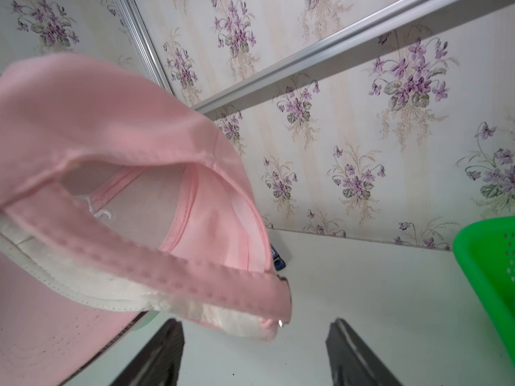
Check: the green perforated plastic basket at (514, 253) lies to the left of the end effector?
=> No.
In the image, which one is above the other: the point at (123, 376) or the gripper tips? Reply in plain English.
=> In the image, the gripper tips are above the point at (123, 376).
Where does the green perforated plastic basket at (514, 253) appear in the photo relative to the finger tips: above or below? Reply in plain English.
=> The green perforated plastic basket at (514, 253) appears above the finger tips in the photo.
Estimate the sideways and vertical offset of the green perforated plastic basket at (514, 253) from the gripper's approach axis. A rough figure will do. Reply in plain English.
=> Move the gripper 0.35 metres right and 0.11 metres down.
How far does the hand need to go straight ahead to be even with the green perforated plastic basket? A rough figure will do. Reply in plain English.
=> Approx. 0.19 metres.
